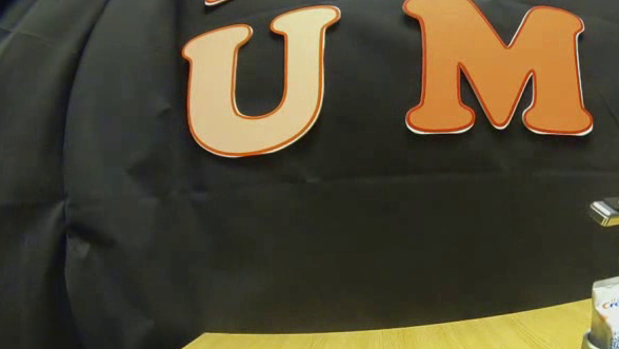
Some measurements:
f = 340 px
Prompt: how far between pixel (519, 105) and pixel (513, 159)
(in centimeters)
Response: 11.9 cm

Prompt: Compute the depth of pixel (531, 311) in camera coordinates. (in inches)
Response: 21.2 in

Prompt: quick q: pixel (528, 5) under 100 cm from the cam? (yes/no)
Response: Yes

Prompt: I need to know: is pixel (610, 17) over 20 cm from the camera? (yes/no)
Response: Yes

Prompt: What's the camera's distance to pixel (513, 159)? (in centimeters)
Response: 53.1 cm

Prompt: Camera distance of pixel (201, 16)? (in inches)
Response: 25.2 in

